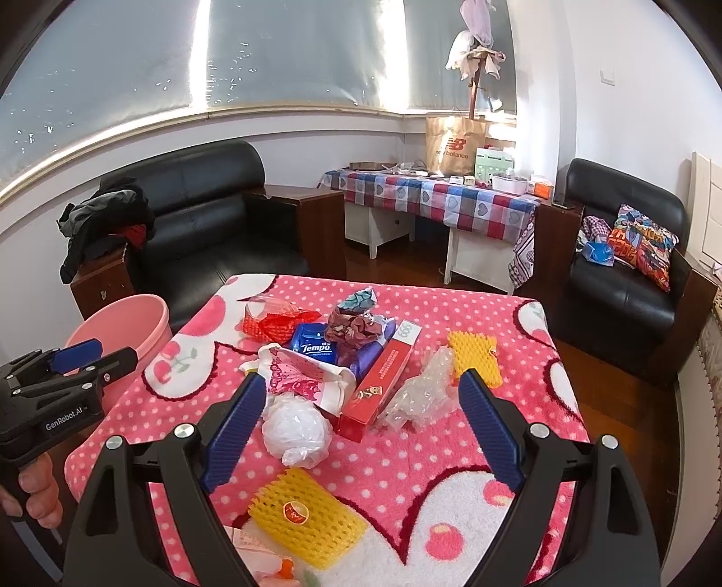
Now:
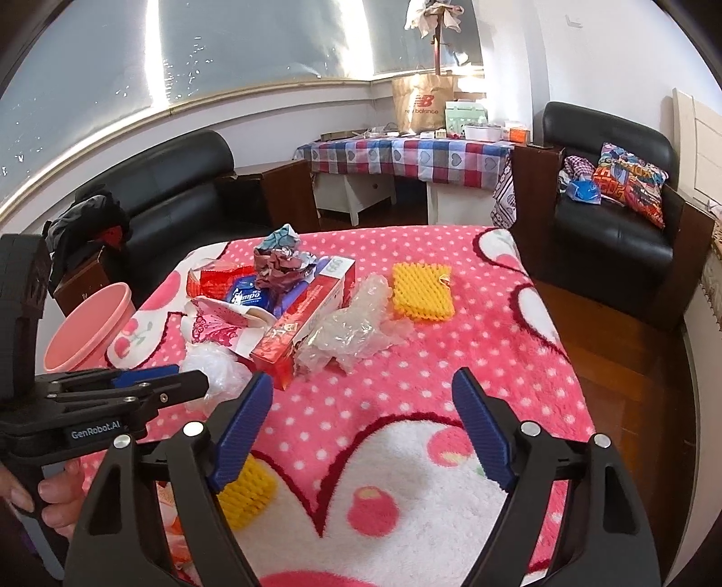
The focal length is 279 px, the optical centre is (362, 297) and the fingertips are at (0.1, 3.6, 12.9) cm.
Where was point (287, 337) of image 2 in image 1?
[374, 399]
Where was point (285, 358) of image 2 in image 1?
[373, 419]
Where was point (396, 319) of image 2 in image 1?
[456, 385]
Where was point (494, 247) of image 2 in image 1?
[530, 320]
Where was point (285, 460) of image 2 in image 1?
[368, 505]
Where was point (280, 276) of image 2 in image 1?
[361, 338]
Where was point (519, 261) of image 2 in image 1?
[549, 335]
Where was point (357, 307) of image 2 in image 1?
[429, 375]
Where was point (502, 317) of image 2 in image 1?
[537, 388]
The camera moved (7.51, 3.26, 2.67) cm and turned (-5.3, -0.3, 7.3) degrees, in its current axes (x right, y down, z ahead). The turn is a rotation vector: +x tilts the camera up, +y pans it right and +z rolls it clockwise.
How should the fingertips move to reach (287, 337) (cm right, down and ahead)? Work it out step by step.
Match in image 1: (374, 399)
Lens distortion: small
Corrected for the turn = (374, 399) rotated by (5.3, 0.3, -7.3) degrees = (386, 368)
Shift in x = 386 - 287 = 99 px
Pixels from centre = 386 - 362 = 24 px
Depth = (focal length * move right - pixels from centre * move ahead) / shift = (279 * 7.51 - 24 * 2.67) / 99 = (2095.29 - 64.08) / 99 = 2031.21 / 99 = 20.5 cm
Right of the camera: about -5.7 cm
Down from the camera: about 3.0 cm
Offset = (right, down, depth) - fingertips = (-5.7, 3.0, 20.5) - (0.1, 3.6, 12.9) = (-5.8, -0.6, 7.6) cm
Is that point where the fingertips would close? no
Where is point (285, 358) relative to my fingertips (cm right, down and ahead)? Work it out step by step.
Match in image 1: (373, 419)
Lens distortion: small
Corrected for the turn = (373, 419) rotated by (5.3, 0.3, -7.3) degrees = (387, 387)
Shift in x = 387 - 285 = 102 px
Pixels from centre = 387 - 362 = 25 px
Depth = (focal length * move right - pixels from centre * move ahead) / shift = (279 * 7.51 - 25 * 2.67) / 102 = (2095.29 - 66.75) / 102 = 2028.54 / 102 = 19.9 cm
Right of the camera: about -5.7 cm
Down from the camera: about 4.5 cm
Offset = (right, down, depth) - fingertips = (-5.7, 4.5, 19.9) - (0.1, 3.6, 12.9) = (-5.8, 0.9, 7.0) cm
Is that point where the fingertips would close? no
